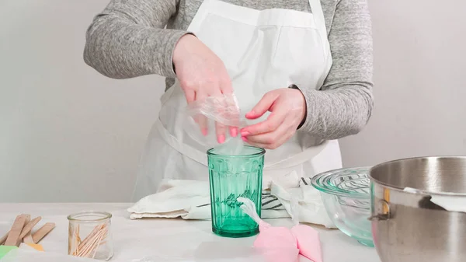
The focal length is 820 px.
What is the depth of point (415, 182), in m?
1.16
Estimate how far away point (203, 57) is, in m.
1.47
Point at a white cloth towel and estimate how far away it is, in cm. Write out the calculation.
Pixel: (199, 200)
Edge pixels: (128, 208), (321, 200)
Size in pixels = sqrt((321 - 128)**2 + (208 - 200)**2) = 193 px
Actual size ~ 34.5 cm
Distance = focal length * actual size / size in pixels = 820 * 34.5 / 193 = 146.6 cm
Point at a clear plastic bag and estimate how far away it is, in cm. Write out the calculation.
Pixel: (216, 122)
Edge pixels: (190, 103), (243, 146)
Size in pixels = sqrt((243 - 190)**2 + (146 - 103)**2) = 68 px
Actual size ~ 11.8 cm
Distance = focal length * actual size / size in pixels = 820 * 11.8 / 68 = 142.3 cm
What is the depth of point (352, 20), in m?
1.82
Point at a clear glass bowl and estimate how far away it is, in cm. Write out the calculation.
Pixel: (347, 200)
Edge pixels: (335, 170), (366, 245)
Size in pixels = sqrt((366 - 335)**2 + (245 - 170)**2) = 81 px
Actual size ~ 13.0 cm
Distance = focal length * actual size / size in pixels = 820 * 13.0 / 81 = 131.6 cm
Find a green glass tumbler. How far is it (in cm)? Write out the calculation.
Pixel: (234, 187)
Edge pixels: (231, 236), (245, 146)
Size in pixels = sqrt((245 - 231)**2 + (236 - 146)**2) = 91 px
Actual size ~ 15.3 cm
Distance = focal length * actual size / size in pixels = 820 * 15.3 / 91 = 137.9 cm
